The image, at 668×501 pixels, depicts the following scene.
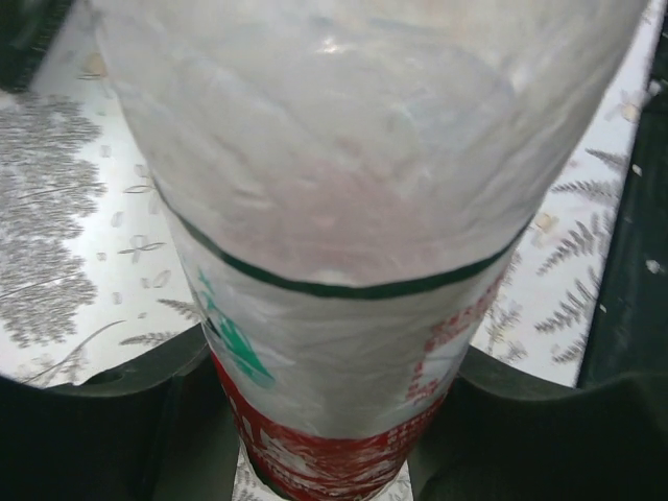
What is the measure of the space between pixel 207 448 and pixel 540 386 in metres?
0.068

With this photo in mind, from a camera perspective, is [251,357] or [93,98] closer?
[251,357]

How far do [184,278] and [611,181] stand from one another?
0.225 meters

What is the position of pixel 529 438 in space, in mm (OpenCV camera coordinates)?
(26, 24, 52)

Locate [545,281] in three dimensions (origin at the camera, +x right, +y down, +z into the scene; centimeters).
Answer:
(11.4, 1.4, 21.2)

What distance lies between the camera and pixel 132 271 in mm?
198

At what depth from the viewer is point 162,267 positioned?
0.199m

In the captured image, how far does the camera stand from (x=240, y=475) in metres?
0.206

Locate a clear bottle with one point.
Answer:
(344, 209)

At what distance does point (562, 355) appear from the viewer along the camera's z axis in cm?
21.4

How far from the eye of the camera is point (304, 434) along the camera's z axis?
0.072m

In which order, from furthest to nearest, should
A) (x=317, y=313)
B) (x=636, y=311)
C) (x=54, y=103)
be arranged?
1. (x=636, y=311)
2. (x=54, y=103)
3. (x=317, y=313)

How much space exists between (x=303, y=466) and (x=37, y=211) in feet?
0.611

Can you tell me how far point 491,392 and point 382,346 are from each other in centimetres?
1.9

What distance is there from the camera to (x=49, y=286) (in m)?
0.196

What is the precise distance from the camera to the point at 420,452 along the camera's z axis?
97 mm

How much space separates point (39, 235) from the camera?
0.195m

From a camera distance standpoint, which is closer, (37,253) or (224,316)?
(224,316)
